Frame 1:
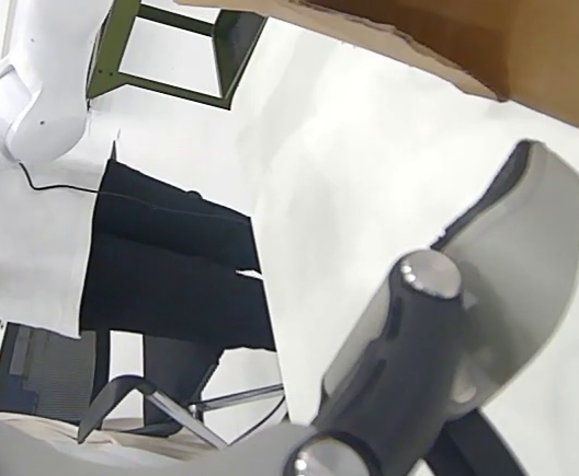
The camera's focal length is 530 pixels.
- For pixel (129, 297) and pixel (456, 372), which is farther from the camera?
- pixel (129, 297)
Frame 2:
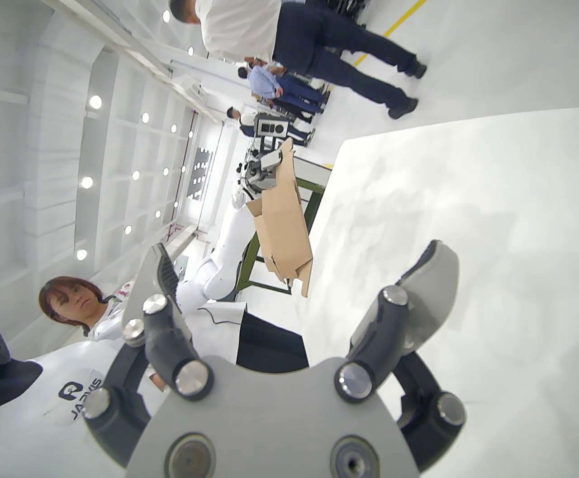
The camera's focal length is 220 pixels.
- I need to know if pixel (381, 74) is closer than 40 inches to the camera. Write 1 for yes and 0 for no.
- 0
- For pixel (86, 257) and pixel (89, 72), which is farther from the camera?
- pixel (86, 257)
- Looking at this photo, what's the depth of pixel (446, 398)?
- about 2.5 inches
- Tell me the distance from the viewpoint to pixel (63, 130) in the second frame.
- about 143.0 inches
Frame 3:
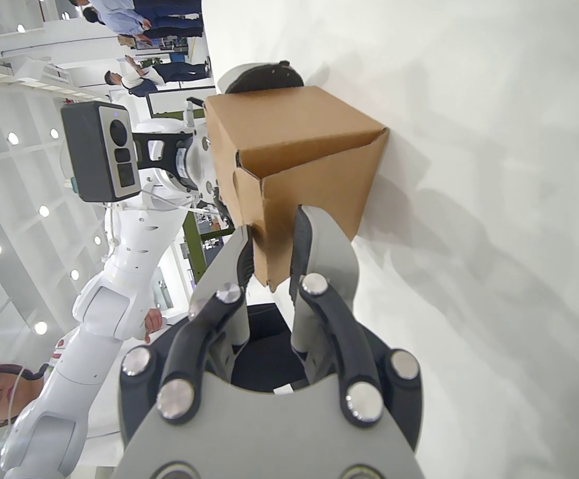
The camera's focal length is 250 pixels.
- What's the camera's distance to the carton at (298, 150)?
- about 4.5 inches
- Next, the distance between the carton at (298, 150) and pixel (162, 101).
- about 62.3 inches
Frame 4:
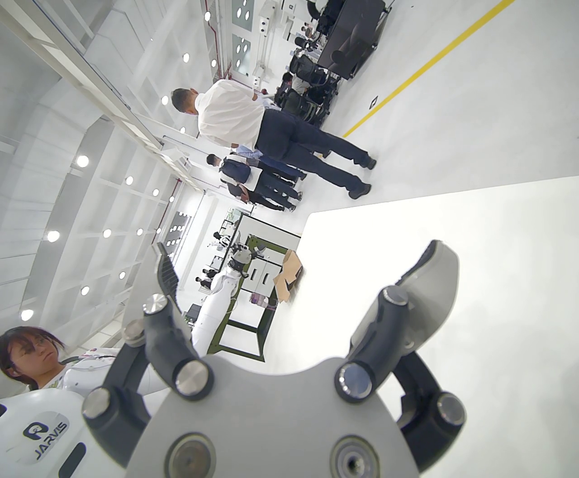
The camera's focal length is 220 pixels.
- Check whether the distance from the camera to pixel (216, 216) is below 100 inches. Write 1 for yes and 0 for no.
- 0
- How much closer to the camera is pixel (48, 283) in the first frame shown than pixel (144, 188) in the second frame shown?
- 191.7 inches
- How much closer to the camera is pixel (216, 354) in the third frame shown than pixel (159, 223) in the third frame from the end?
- 256.5 inches
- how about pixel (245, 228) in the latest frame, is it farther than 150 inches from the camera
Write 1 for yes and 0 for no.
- 0
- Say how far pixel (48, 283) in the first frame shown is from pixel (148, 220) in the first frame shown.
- about 7.7 inches
